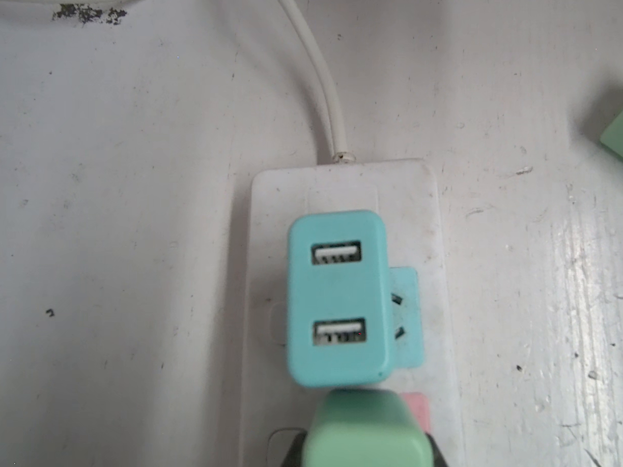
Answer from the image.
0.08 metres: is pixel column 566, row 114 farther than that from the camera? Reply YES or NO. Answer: YES
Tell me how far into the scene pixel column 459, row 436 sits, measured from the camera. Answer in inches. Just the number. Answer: 4.2
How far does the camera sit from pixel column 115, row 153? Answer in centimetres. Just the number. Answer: 20.6
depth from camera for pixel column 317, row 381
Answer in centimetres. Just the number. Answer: 7.8
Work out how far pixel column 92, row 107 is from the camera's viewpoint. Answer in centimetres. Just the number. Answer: 21.8
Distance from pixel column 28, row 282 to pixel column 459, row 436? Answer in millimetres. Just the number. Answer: 211
